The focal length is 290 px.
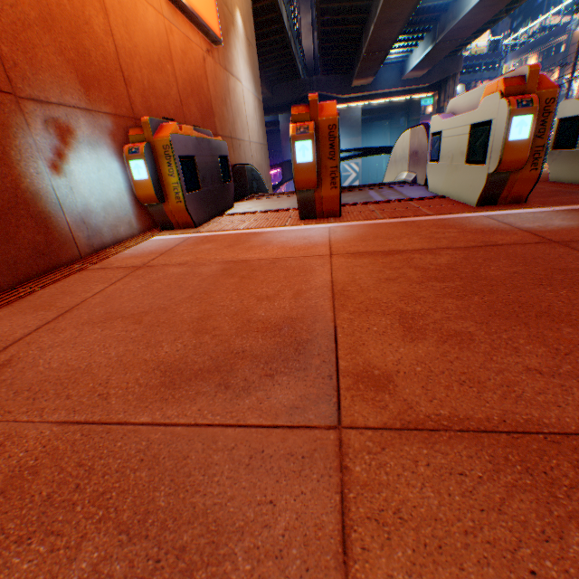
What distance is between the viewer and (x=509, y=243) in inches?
78.5

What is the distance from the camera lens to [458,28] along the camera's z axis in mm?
19453

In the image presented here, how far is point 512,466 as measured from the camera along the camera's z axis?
0.65 m

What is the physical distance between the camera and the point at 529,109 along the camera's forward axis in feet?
8.26

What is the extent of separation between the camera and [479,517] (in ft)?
1.85

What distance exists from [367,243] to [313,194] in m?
1.14

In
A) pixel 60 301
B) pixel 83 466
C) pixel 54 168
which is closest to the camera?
pixel 83 466

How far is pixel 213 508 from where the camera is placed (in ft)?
2.05

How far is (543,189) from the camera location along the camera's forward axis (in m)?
3.81

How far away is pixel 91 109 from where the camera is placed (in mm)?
2904

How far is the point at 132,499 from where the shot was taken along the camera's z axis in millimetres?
659

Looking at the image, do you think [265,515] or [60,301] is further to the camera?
[60,301]

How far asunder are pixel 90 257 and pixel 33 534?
268 cm

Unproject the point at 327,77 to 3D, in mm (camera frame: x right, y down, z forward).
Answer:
(4259, -24068, 32844)

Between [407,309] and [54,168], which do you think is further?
[54,168]

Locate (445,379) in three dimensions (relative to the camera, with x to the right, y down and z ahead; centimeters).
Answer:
(49, 28, 90)

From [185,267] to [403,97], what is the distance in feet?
137

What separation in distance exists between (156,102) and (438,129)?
398 centimetres

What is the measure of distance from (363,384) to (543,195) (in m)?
3.99

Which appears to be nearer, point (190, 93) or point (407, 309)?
point (407, 309)

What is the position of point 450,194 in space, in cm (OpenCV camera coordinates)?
(211, -125, 380)

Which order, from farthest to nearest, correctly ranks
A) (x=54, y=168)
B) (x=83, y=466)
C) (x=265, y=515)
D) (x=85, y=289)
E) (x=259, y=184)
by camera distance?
(x=259, y=184) → (x=54, y=168) → (x=85, y=289) → (x=83, y=466) → (x=265, y=515)

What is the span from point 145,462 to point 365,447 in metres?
0.56
